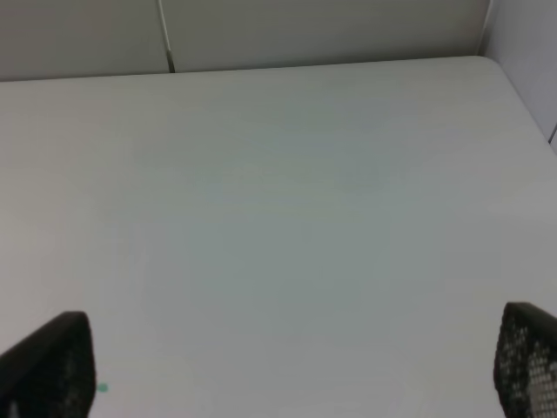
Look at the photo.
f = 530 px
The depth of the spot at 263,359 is 39.4 cm.
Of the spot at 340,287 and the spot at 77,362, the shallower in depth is the spot at 77,362.
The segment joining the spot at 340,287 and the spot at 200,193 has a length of 16.6 cm.
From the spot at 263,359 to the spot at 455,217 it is 22.0 cm.
